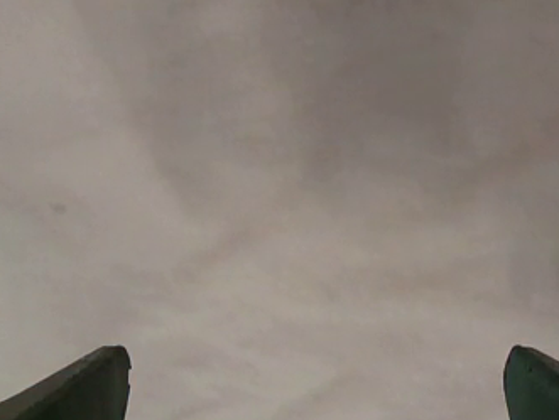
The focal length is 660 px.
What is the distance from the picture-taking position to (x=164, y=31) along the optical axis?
161 millimetres

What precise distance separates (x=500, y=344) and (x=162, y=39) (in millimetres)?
117

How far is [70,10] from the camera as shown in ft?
0.55

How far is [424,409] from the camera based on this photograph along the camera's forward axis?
20.1 cm

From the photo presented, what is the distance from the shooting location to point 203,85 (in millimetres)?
166

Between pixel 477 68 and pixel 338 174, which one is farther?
pixel 338 174

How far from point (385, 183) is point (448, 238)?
0.069ft

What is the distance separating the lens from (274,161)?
0.17 meters

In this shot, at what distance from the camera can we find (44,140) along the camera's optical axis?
19.7cm

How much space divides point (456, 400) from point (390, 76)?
0.338 ft

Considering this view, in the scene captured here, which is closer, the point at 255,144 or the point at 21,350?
the point at 255,144

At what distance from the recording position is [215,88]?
0.17 metres

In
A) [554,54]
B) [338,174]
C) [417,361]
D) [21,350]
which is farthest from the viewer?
[21,350]

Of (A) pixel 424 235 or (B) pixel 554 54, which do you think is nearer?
(B) pixel 554 54

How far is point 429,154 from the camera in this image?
15.2 cm

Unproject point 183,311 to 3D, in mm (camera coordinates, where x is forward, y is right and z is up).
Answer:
(217, -31, -33)

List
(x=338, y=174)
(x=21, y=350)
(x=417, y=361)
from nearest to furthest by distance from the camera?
(x=338, y=174) → (x=417, y=361) → (x=21, y=350)

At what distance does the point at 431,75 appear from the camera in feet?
0.46

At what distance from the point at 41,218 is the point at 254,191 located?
8.1 cm

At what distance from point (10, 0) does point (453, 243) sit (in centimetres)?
12.6

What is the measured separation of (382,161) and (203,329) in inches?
3.73

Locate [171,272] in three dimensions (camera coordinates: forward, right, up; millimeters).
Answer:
(209, -34, -20)

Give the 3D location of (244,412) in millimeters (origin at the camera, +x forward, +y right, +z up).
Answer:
(238, -13, -74)
